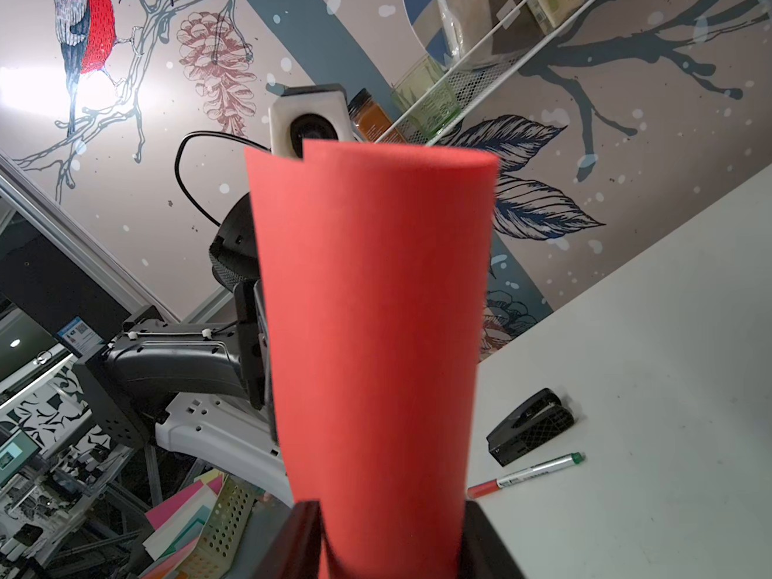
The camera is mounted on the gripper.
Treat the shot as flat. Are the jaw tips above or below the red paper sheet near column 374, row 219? below
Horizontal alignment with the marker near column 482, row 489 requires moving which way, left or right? right
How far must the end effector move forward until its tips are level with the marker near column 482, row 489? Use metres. 0.270 m
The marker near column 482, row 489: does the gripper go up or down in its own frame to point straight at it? down
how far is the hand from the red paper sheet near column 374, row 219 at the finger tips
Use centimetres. 7.2 cm
